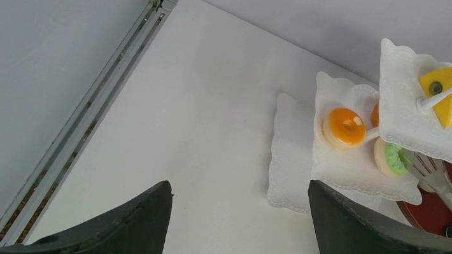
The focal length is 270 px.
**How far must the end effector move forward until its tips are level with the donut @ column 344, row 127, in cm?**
21.3cm

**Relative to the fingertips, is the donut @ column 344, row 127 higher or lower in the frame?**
higher

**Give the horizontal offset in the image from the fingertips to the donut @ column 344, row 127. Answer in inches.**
right by 6.1in

